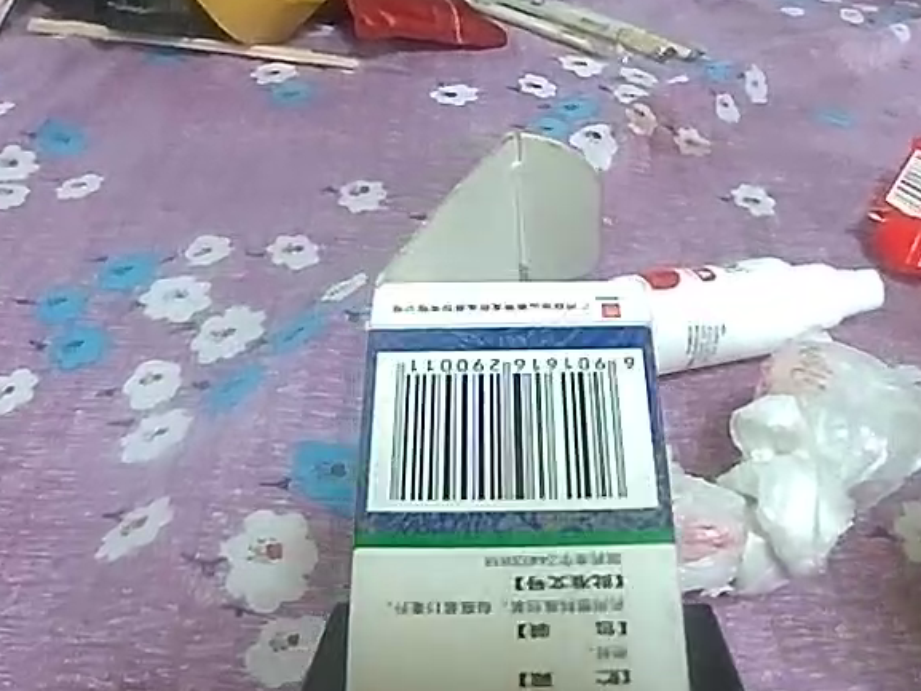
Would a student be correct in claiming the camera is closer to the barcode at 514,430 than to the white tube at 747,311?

Yes.

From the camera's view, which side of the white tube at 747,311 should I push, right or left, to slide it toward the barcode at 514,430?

Right.

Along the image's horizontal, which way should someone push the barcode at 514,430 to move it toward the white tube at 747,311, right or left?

Right.

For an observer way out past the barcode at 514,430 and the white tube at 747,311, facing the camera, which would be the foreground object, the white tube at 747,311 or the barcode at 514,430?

The white tube.

